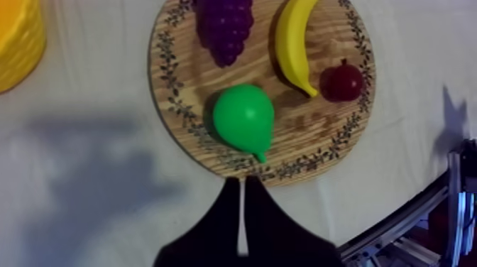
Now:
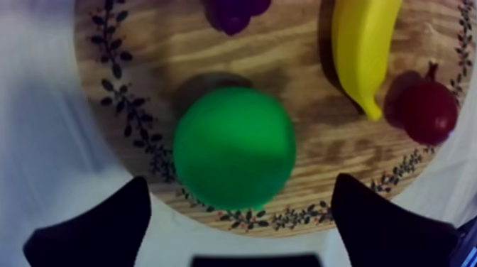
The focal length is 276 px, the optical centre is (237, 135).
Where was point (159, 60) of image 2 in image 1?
[196, 85]
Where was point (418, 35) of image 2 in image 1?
[327, 46]
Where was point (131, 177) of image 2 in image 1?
[187, 156]
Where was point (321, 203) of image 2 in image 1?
[304, 156]
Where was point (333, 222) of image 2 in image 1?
[316, 170]
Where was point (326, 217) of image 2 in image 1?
[311, 167]
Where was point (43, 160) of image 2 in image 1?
[128, 155]
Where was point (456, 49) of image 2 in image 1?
[355, 46]
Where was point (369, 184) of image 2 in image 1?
[330, 140]
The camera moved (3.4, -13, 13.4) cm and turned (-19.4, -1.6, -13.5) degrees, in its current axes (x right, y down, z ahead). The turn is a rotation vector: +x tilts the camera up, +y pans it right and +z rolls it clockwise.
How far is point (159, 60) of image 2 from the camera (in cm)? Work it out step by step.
Match in image 1: (196, 85)
Lens distortion: too large to triangulate
Estimated depth: about 15.7 cm
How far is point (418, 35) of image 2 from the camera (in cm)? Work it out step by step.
Match in image 1: (327, 46)
Lens distortion: too large to triangulate
Estimated depth: about 18.0 cm
